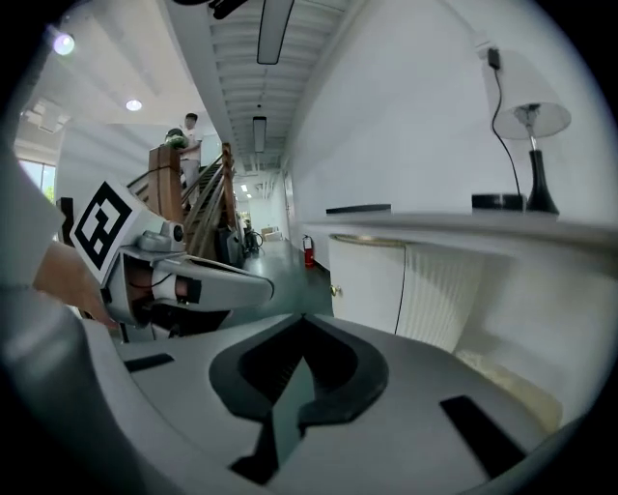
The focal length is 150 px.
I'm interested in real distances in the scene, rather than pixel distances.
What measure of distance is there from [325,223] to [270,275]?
196.9 cm

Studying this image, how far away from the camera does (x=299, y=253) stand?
115.39 inches

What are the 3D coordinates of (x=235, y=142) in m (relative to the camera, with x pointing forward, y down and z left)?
(2.657, -2.217, 1.591)

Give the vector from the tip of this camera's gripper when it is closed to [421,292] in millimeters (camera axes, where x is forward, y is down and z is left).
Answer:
(78, 23, -182)

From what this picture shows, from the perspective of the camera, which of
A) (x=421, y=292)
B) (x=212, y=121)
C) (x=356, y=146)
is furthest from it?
(x=212, y=121)

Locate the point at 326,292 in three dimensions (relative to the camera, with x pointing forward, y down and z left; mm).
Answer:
(1435, 502, -199)

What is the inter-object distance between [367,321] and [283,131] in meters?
3.610

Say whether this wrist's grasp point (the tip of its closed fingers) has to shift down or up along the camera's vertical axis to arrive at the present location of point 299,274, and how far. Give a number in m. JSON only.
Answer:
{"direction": "down", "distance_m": 0.370}

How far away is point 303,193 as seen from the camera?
2.292 m

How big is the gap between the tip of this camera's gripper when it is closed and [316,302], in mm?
1289

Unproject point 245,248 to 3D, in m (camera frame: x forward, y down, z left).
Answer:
(3.457, 0.144, 1.526)

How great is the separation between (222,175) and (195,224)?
1.599m

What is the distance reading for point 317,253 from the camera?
2.071 m

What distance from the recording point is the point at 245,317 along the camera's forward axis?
1132 millimetres

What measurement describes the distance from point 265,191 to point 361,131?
4.012 meters

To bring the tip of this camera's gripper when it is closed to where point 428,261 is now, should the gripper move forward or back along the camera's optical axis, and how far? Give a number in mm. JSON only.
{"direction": "forward", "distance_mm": 65}

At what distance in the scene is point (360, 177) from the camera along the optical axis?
0.934 meters

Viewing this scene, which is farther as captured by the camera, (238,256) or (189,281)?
(238,256)

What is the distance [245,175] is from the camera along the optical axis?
4.107 metres

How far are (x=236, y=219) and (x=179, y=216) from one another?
212.2cm

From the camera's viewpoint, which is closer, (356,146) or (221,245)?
(356,146)

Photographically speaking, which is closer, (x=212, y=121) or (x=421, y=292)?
(x=421, y=292)

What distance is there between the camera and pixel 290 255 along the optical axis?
287.3cm

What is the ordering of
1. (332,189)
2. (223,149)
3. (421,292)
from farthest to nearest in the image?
(223,149) → (332,189) → (421,292)

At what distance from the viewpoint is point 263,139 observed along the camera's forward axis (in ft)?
7.851

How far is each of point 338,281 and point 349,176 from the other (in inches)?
39.30

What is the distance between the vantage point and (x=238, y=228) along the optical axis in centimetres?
294.3
